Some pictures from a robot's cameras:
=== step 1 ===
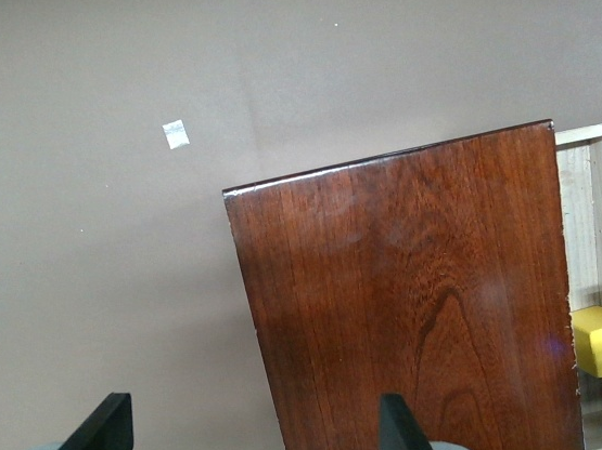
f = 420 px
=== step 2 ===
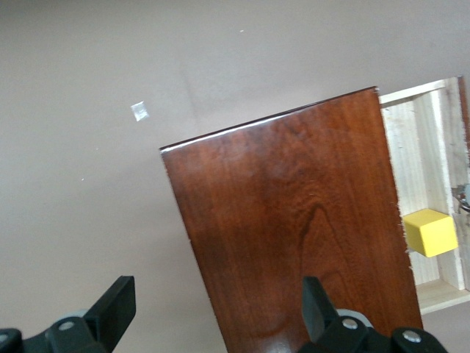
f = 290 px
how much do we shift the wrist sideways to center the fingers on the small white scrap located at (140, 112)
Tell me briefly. 16.5 centimeters left, roughly.
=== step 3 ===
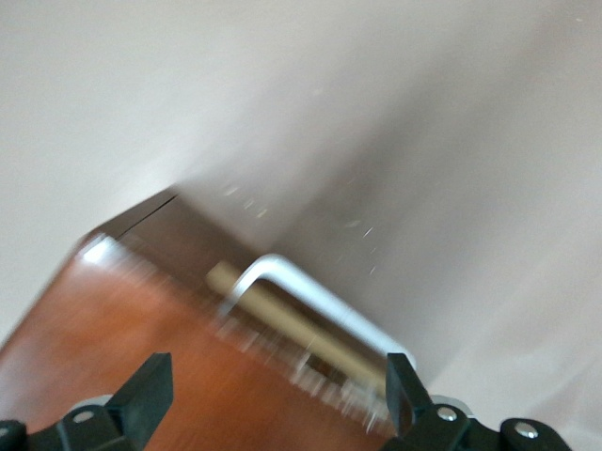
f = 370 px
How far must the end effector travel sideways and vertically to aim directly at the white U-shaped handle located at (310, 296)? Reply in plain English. 1.5 centimeters right and 0.3 centimeters up to line up with the white U-shaped handle located at (310, 296).
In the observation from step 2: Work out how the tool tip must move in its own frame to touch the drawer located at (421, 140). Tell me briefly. Go 28.1 centimeters right, 9.7 centimeters up and 26.1 centimeters forward.
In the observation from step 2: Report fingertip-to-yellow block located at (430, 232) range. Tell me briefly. It's 36.5 centimeters.
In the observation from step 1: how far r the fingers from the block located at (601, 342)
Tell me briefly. Something like 38.8 centimeters.
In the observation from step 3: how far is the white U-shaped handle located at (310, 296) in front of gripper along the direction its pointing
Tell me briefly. About 10.7 centimeters.
